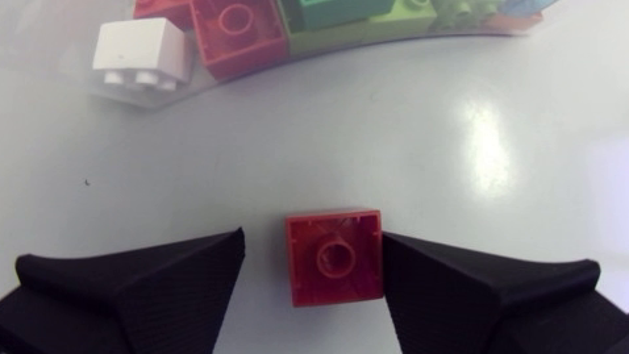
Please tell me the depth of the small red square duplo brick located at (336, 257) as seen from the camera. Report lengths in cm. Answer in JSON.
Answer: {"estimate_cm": 10}
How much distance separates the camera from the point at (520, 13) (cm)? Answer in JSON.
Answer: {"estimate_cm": 10}
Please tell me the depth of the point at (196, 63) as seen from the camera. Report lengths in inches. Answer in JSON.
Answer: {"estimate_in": 5}
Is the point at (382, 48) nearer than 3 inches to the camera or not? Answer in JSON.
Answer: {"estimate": false}
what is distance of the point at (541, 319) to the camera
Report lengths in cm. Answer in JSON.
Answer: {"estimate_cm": 4}
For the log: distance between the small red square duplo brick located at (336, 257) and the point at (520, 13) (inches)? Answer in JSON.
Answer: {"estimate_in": 5}
